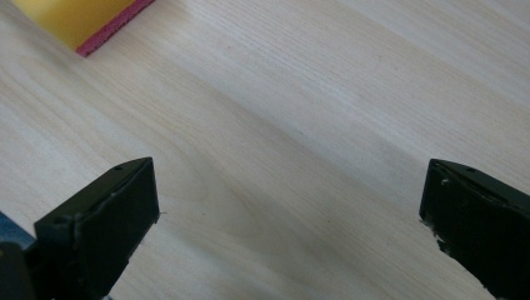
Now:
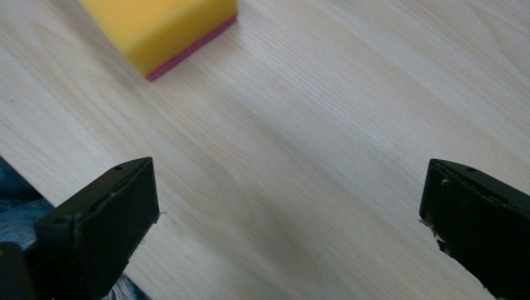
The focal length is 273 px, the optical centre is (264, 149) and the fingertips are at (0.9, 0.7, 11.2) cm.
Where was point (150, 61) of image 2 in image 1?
[76, 31]
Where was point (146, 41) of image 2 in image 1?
[62, 6]
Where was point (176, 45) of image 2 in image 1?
[104, 12]
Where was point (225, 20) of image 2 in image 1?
out of view
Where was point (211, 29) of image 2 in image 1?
out of view
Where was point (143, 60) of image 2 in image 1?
[65, 30]
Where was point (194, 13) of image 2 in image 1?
out of view
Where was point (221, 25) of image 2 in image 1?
out of view
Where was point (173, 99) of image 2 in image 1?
[111, 73]
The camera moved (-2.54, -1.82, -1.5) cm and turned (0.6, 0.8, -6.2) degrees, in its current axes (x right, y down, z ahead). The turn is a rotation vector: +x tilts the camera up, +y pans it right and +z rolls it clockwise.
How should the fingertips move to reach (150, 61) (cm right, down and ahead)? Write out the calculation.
Same point in image 1: (76, 31)
Lens distortion: small
With the camera's turn undone = (76, 31) rotated by (-0.6, -0.8, 6.2) degrees = (85, 13)
Shift in x = 85 - 150 = -65 px
Pixels from centre = 85 - 264 = -179 px
Depth = (focal length * move right - pixels from centre * move ahead) / shift = (273 * (-2.54) - (-179) * (-1.5)) / (-65) = (-693.42 - 268.5) / (-65) = -961.92 / (-65) = 14.8 cm
Right of the camera = (x - centre x) * depth / focal length = (150 - 264) * 14.8 / 273 = -6.2 cm
Down from the camera = (y - centre y) * depth / focal length = (61 - 149) * 14.8 / 273 = -4.8 cm
From the fingertips = (right, down, depth) - fingertips = (-6.2, -4.8, 14.8) - (0.9, 0.7, 11.2) = (-7.1, -5.5, 3.6) cm
If I closed now, would that point be between the fingertips? no
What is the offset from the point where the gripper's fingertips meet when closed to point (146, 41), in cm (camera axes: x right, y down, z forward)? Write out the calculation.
Same point in image 1: (62, 6)
Lens distortion: small
With the camera's turn undone = (62, 6) rotated by (-0.6, -0.8, 6.2) degrees = (74, -13)
Shift in x = 74 - 146 = -72 px
Pixels from centre = 74 - 264 = -190 px
Depth = (focal length * move right - pixels from centre * move ahead) / shift = (273 * (-2.54) - (-190) * (-1.5)) / (-72) = (-693.42 - 285) / (-72) = -978.42 / (-72) = 13.6 cm
Right of the camera = (x - centre x) * depth / focal length = (146 - 264) * 13.6 / 273 = -5.9 cm
Down from the camera = (y - centre y) * depth / focal length = (41 - 149) * 13.6 / 273 = -5.4 cm
From the fingertips = (right, down, depth) - fingertips = (-5.9, -5.4, 13.6) - (0.9, 0.7, 11.2) = (-6.8, -6.1, 2.4) cm
If I closed now, would that point be between the fingertips? no
